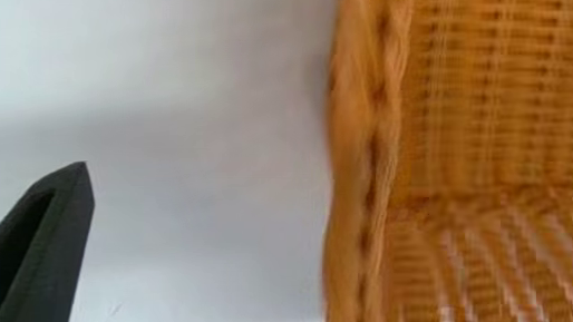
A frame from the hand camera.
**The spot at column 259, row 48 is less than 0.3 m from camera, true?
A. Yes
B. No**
A

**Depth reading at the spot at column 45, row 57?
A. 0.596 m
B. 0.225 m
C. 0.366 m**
B

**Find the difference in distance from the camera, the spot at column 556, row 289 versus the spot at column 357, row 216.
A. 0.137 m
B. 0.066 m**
B

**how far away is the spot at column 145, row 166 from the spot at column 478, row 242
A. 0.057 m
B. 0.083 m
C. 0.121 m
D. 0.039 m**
C

